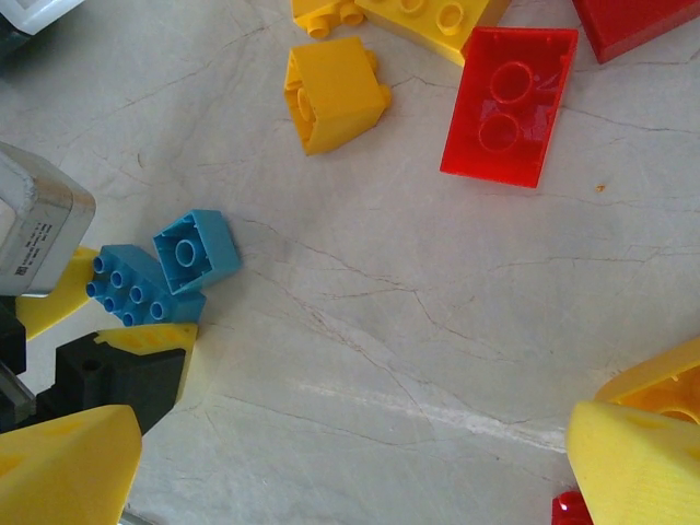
If the red lego at column 509, row 104 drifted to the left in the image, would it gain clearance from the yellow lego at column 334, row 93? No
To separate the red lego at column 509, row 104 from the yellow lego at column 334, row 93 by inserting the gripper between them, on which side of the red lego at column 509, row 104 does it enter in the image, right or left? Left
